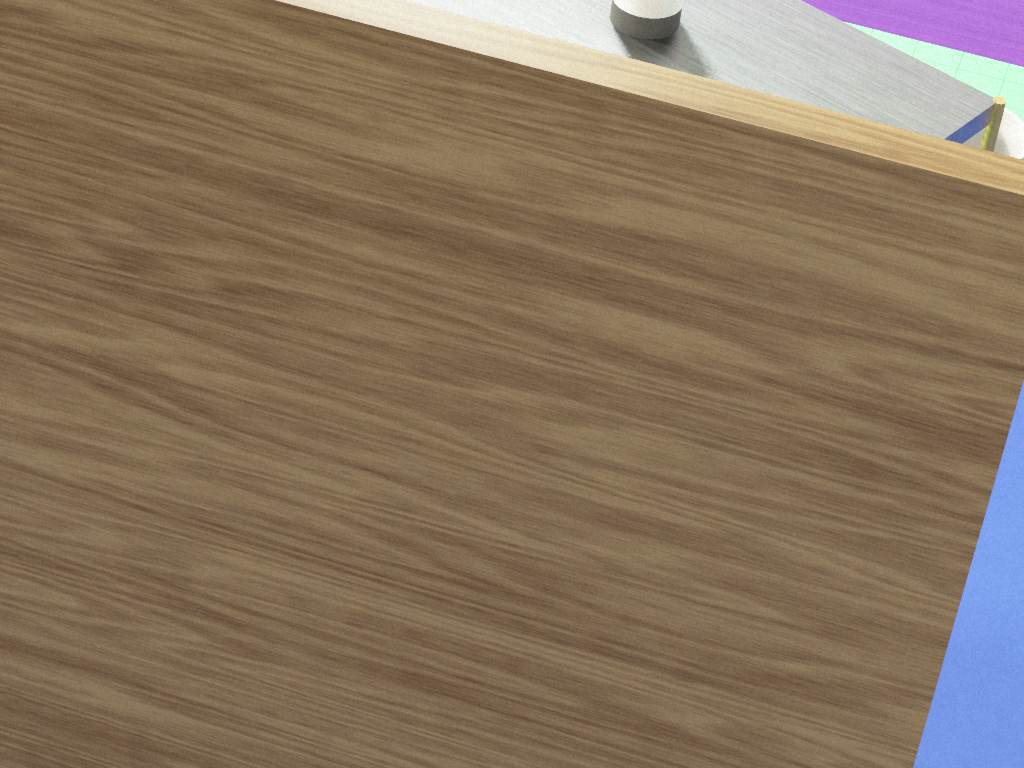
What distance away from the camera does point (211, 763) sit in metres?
1.159

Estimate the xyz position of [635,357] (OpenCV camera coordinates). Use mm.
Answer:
(43, -9, 958)

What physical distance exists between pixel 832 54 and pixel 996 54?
1.825 metres

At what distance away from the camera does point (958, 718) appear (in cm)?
259.6

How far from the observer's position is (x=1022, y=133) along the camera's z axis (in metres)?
1.796

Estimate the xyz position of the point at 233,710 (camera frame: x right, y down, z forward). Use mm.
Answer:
(-116, 136, 1135)

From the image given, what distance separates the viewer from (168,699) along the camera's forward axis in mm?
1143

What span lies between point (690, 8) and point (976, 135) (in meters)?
0.250

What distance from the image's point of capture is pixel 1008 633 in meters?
2.693

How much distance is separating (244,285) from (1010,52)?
2571 mm

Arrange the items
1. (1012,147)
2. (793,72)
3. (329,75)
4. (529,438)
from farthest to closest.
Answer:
(1012,147)
(793,72)
(529,438)
(329,75)

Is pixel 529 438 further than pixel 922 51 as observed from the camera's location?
No

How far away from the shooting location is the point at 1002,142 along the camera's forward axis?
71.65 inches

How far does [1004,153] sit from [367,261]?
0.940 meters

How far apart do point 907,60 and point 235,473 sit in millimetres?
754

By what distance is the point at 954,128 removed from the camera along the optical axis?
63.96 inches

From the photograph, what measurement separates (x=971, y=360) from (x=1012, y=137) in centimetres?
92.6

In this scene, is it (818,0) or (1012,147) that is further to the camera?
(818,0)

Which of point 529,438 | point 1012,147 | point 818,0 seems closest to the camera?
point 529,438

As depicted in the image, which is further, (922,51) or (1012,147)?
(922,51)

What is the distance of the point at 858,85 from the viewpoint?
5.414 feet

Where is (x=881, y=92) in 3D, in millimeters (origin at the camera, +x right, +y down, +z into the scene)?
(223, -176, 1647)

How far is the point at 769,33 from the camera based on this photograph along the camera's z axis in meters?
1.686
